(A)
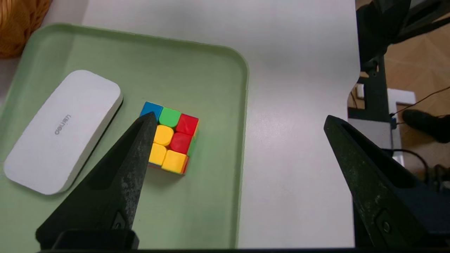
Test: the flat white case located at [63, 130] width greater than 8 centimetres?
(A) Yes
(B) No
(B) No
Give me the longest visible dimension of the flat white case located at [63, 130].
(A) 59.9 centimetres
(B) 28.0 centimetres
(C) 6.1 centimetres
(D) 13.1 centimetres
(D) 13.1 centimetres
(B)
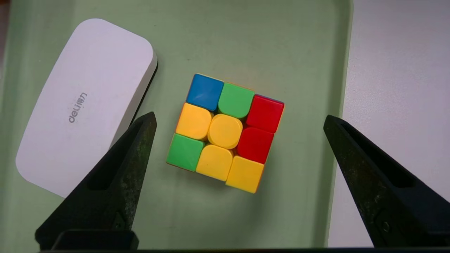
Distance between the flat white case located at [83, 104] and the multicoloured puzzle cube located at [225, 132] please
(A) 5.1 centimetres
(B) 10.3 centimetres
(B) 10.3 centimetres
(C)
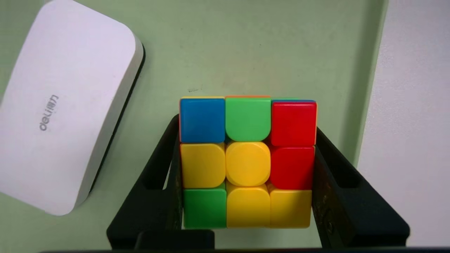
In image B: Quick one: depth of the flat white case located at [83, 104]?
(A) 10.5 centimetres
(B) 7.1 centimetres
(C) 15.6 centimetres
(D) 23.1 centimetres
(C) 15.6 centimetres
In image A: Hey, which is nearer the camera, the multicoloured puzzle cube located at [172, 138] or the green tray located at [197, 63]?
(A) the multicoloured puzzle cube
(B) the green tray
(A) the multicoloured puzzle cube
